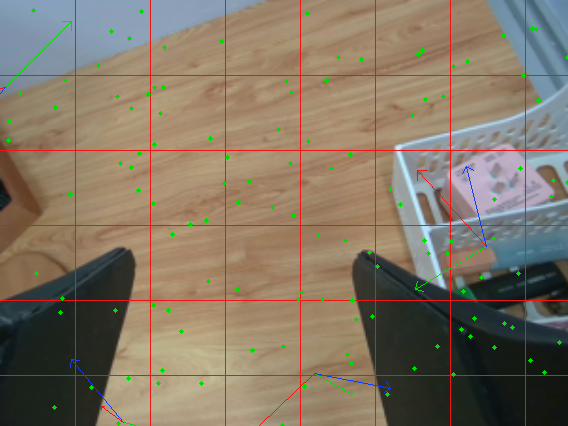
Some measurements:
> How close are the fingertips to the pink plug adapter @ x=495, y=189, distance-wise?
28.6 cm.
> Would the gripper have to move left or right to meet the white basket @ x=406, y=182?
Right.
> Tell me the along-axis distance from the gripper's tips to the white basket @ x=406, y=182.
14.4 cm.
